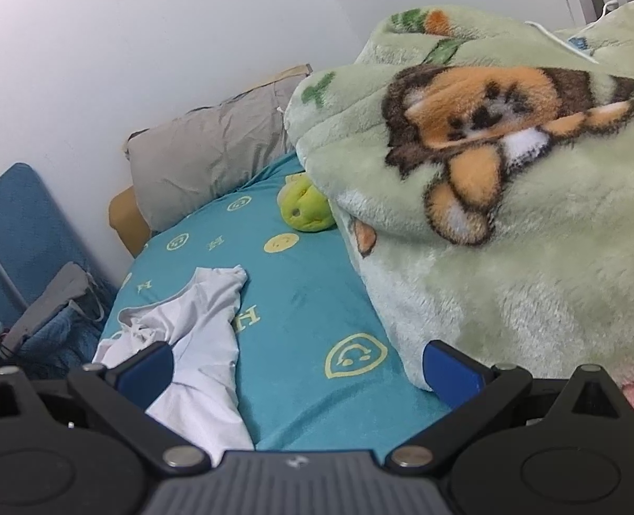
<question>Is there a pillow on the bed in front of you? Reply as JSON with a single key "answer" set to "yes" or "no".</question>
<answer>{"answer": "yes"}</answer>
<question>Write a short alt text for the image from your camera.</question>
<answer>A robot gripper faces a bed with a patterned sheet, a pillow, a fluffy blanket and a white garment.</answer>
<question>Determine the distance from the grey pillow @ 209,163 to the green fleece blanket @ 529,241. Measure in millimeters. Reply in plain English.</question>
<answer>Roughly 1098 mm.</answer>
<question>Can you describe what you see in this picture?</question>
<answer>Beyond your black gripper with blue pads is a bed with a teal sheet, a grey pillow, a white garment, a small yellow-green object and a pale green blanket with a cartoon animal on it.</answer>
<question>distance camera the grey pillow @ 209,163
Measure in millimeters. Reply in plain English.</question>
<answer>1137 mm or so.</answer>
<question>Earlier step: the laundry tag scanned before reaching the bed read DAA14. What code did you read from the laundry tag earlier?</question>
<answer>DAA14</answer>
